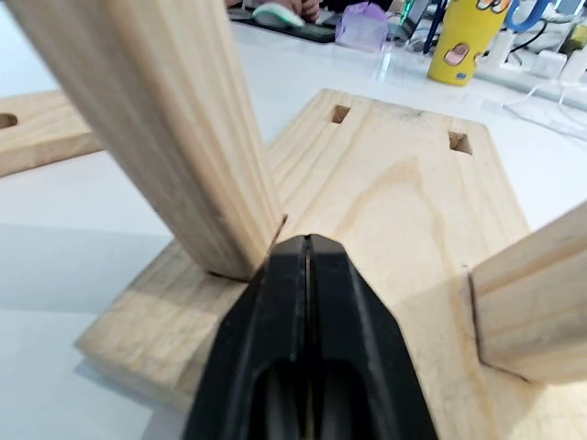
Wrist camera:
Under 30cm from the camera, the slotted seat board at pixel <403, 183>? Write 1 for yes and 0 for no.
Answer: 1
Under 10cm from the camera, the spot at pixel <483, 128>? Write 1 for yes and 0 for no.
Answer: 0
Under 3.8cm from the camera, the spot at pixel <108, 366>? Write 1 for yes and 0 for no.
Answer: 0
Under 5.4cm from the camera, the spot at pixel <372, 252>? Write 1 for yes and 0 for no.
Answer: 0
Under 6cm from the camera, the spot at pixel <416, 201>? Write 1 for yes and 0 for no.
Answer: 0
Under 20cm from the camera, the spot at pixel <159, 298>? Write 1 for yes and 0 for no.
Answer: 1
